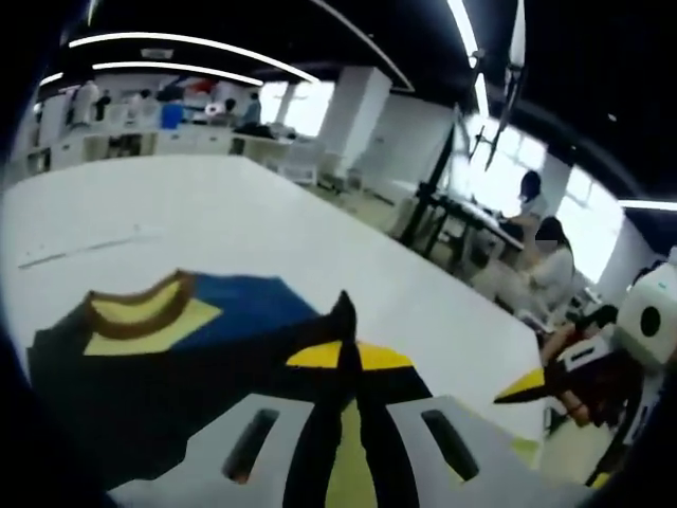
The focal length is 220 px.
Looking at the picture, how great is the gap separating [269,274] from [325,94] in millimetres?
5204

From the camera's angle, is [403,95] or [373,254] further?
[403,95]

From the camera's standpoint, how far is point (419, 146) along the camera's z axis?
12.438 ft

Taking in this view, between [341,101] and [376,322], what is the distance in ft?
14.570

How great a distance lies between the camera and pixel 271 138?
7.133 ft

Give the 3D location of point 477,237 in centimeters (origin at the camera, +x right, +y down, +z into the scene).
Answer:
(114.8, -10.8, 174.4)

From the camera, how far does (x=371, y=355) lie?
0.096m

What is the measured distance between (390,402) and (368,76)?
442.9 cm

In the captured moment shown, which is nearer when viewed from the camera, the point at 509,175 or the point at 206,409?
the point at 206,409

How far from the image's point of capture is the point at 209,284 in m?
0.205

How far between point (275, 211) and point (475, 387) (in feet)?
1.481

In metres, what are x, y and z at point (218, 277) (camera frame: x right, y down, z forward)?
(-0.142, 0.031, 0.219)

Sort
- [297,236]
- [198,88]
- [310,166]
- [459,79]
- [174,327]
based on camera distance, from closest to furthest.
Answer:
[174,327] → [297,236] → [310,166] → [459,79] → [198,88]

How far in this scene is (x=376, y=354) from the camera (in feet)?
0.317

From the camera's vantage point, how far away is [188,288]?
18.4 cm

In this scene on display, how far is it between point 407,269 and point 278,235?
236mm

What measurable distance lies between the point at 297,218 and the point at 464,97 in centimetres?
441.9

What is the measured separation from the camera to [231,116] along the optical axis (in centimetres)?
297.6

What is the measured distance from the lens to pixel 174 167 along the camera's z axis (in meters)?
0.491

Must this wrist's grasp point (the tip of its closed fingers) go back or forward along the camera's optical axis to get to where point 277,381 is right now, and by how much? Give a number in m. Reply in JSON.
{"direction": "back", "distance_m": 0.052}

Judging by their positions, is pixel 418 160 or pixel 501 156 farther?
pixel 418 160

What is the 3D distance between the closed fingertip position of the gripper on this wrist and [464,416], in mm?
86

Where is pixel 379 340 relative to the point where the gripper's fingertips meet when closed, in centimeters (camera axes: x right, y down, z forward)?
(3.6, 4.5, 9.9)

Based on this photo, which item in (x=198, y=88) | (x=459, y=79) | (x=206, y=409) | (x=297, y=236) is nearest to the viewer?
(x=206, y=409)

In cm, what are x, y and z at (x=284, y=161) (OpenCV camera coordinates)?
(-65.5, -91.7, 214.5)

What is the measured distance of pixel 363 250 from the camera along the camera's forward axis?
0.411 meters

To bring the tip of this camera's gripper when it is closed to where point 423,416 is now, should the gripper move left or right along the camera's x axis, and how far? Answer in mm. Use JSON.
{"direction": "right", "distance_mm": 27}
